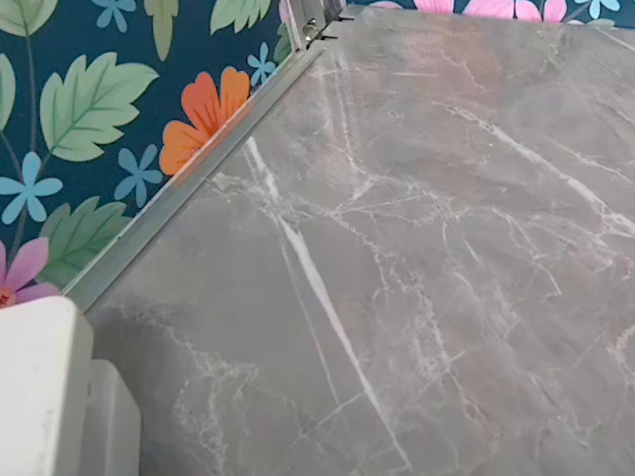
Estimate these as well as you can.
distance to pixel (352, 129) minus distance to pixel (339, 233) (millimeters): 58
distance to pixel (151, 382) minus distance to pixel (520, 421) (millimeters): 53
deeper of pixel (54, 323) and pixel (395, 263): pixel (395, 263)
depth of pixel (269, 446) (millimeters): 227
